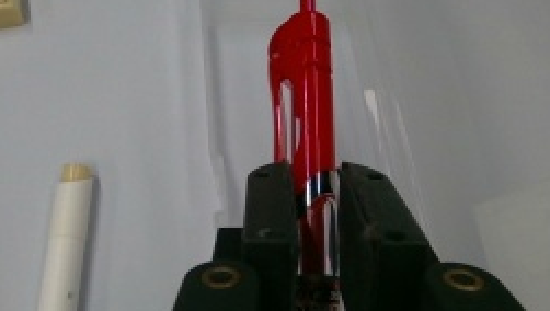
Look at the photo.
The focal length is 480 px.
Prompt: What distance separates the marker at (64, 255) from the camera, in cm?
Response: 16.4 centimetres

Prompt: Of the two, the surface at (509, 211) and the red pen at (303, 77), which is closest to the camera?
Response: The red pen at (303, 77)

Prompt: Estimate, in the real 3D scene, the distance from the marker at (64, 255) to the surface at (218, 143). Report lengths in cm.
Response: 7.2 centimetres

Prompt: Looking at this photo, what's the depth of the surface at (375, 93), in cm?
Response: 21.5 centimetres

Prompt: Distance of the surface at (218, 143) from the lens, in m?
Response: 0.198 metres

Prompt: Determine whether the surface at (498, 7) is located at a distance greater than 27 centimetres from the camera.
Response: No

